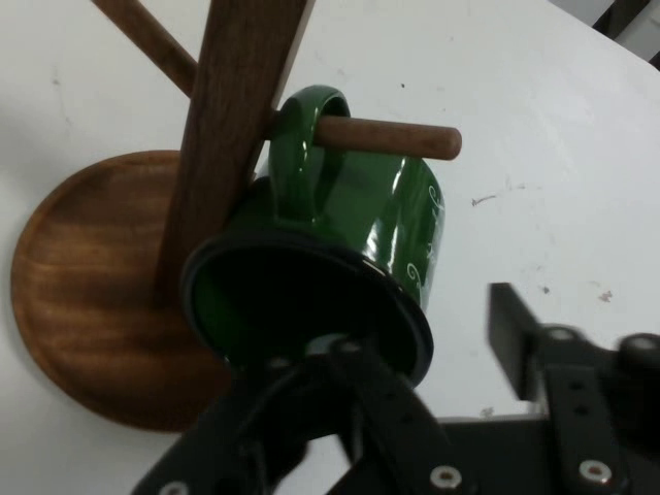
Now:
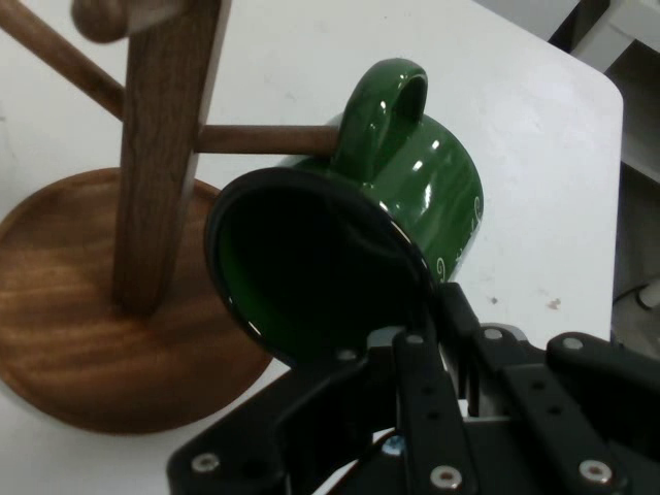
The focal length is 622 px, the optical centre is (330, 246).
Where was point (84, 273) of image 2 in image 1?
[129, 256]
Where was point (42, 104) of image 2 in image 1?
[87, 80]
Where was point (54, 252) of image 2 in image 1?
[99, 233]
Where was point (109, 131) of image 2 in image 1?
[155, 110]
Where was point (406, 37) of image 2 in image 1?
[454, 24]
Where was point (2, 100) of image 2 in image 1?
[46, 74]
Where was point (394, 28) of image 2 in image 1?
[441, 14]
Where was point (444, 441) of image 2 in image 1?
on the gripper
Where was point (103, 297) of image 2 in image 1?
[149, 282]
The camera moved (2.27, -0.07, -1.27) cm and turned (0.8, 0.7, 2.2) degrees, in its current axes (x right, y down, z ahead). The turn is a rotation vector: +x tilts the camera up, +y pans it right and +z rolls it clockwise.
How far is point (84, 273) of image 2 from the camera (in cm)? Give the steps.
Same point in image 1: (129, 256)
Lens distortion: small
With the camera's turn undone = (129, 256) rotated by (-0.8, -0.7, -2.2) degrees = (121, 273)
Parallax in x = 121 - 84 = 37 px
Pixels from centre = 121 - 330 = -209 px
Depth = (focal length · move right - pixels from centre · move ahead) / parallax = (622 · 2.27 - (-209) · (-1.27)) / 37 = (1411.94 - 265.43) / 37 = 1146.51 / 37 = 31.0 cm
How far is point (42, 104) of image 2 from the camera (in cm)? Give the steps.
Same point in image 1: (87, 80)
Lens distortion: small
With the camera's turn undone = (87, 80) rotated by (-0.8, -0.7, -2.2) degrees = (73, 98)
Parallax in x = 73 - 42 = 31 px
Pixels from centre = 73 - 330 = -257 px
Depth = (focal length · move right - pixels from centre · move ahead) / parallax = (622 · 2.27 - (-257) · (-1.27)) / 31 = (1411.94 - 326.39) / 31 = 1085.55 / 31 = 35.0 cm
